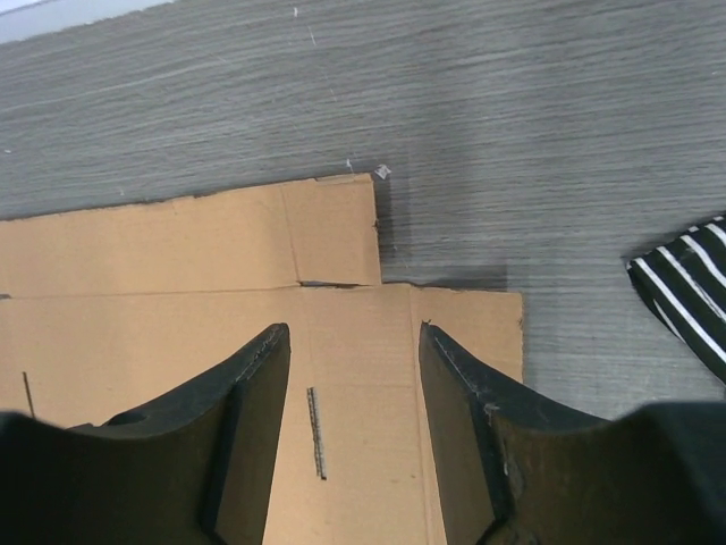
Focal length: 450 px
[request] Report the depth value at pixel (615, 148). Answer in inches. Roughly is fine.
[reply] 8 in.
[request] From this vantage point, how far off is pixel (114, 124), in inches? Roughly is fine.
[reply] It's roughly 11 in from the lens.
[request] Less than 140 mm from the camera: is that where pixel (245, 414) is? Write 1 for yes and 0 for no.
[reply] 1
